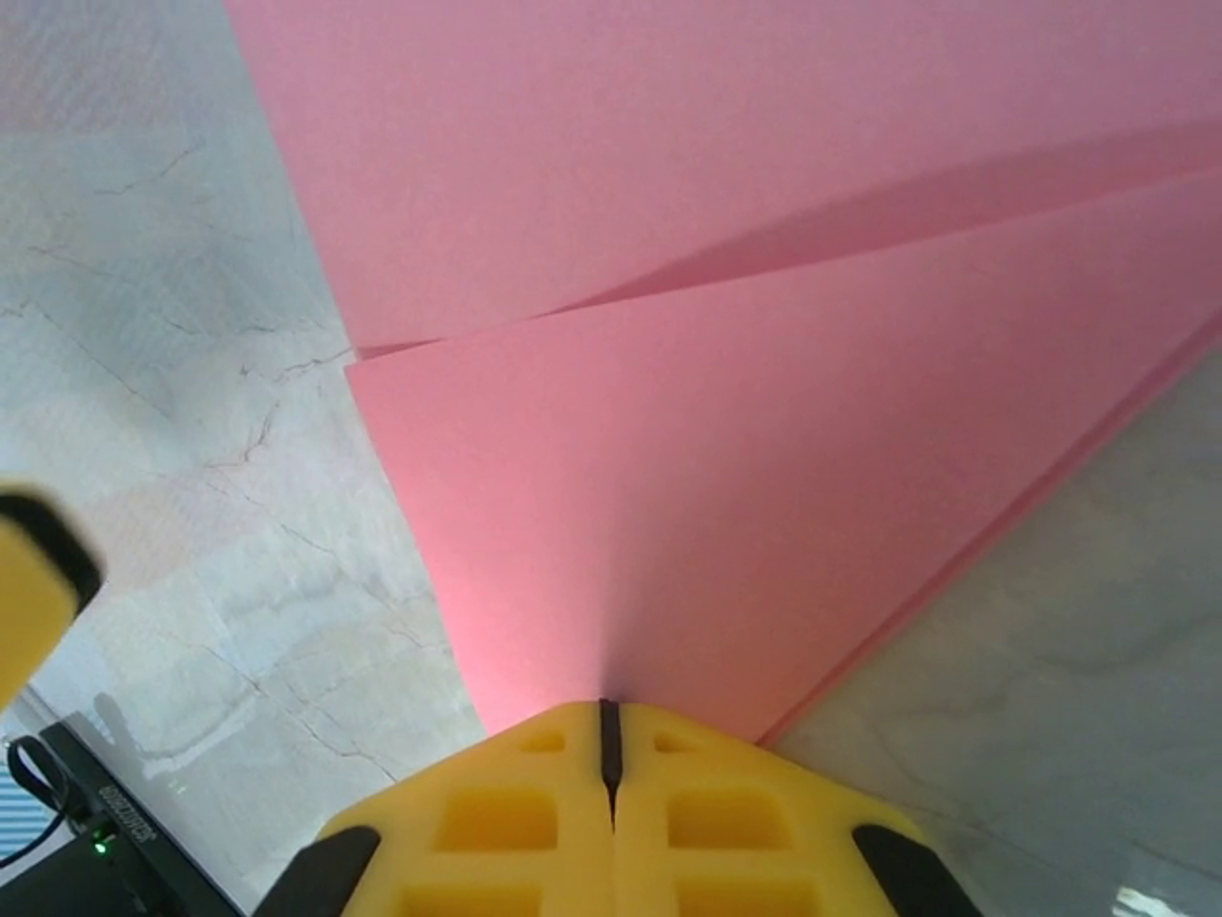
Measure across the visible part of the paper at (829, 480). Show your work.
Real span ~ 3.4 cm
Endpoints: (784, 271), (865, 648)
Apparent span = sqrt((865 - 784)**2 + (648 - 271)**2) = 386 px
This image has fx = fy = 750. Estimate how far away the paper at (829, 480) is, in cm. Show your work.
Depth = focal length * real span / apparent span = 750 * 3.4 / 386 = 6.6 cm
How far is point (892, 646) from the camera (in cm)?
6.6
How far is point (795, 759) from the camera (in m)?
0.079
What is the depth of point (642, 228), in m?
0.066
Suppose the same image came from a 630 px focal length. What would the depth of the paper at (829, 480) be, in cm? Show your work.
Depth = focal length * real span / apparent span = 630 * 3.4 / 386 = 5.5 cm
